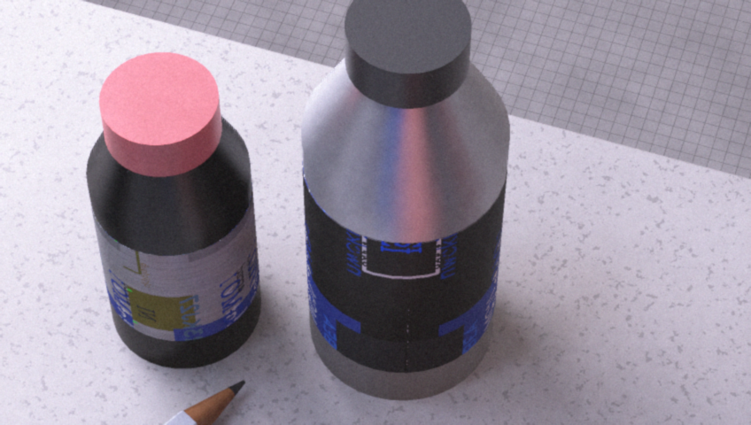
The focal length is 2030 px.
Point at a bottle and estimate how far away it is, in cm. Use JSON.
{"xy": [404, 201], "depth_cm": 49.2}
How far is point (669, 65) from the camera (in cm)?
147.8
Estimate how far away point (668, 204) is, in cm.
60.6
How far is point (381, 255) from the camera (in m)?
0.51
